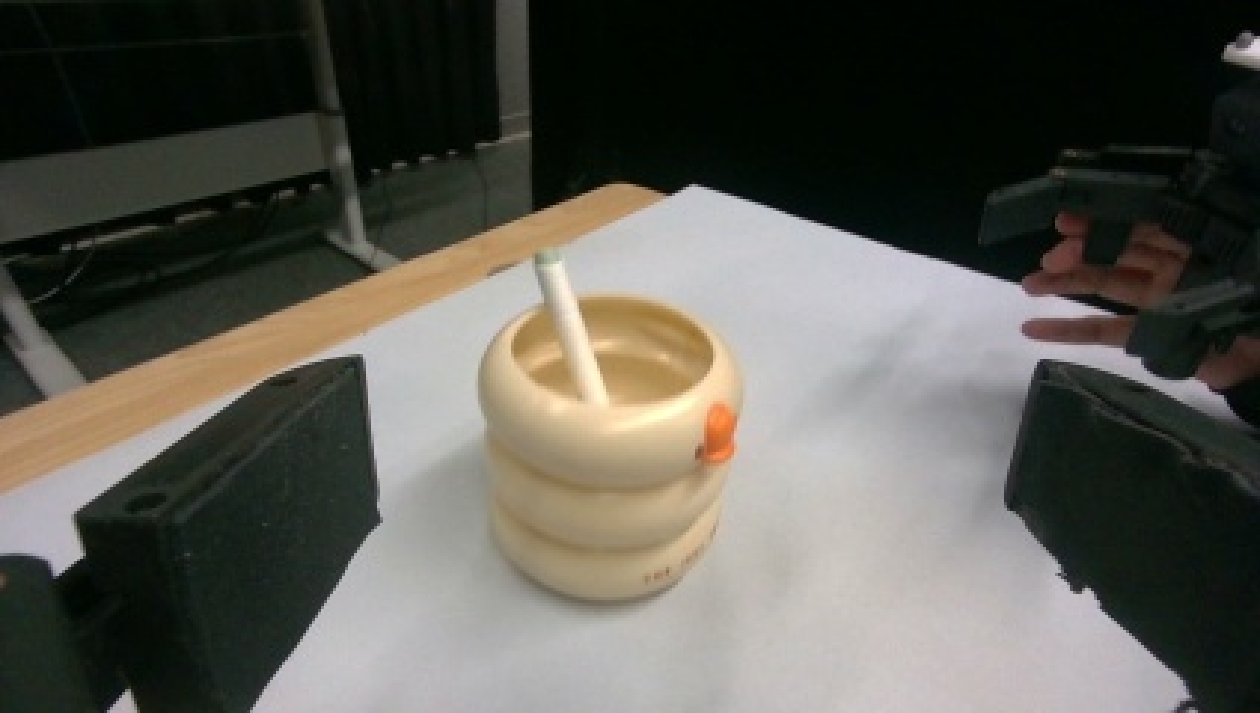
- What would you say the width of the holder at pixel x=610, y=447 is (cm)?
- 10.6cm.
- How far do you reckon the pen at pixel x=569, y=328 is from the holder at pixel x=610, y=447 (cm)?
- 4.5cm.
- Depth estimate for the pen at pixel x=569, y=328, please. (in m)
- 0.229m.
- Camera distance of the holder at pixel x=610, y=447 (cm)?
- 21.8cm.
